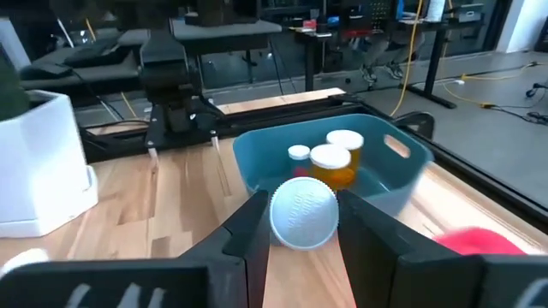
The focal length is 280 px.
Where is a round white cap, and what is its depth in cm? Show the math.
Location: (303, 201)
Edges: (304, 177), (304, 250)
Apparent span = 250 - 177 = 73 px
Actual span ≈ 2.7 cm
Distance = focal length × actual span / apparent span = 280 × 2.7 / 73 = 10.4 cm
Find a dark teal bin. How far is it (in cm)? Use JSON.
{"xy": [389, 172], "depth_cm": 36.5}
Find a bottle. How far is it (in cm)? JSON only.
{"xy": [297, 151], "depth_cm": 34.6}
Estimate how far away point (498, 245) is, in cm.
21.8
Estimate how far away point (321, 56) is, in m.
3.407
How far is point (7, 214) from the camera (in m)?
0.307
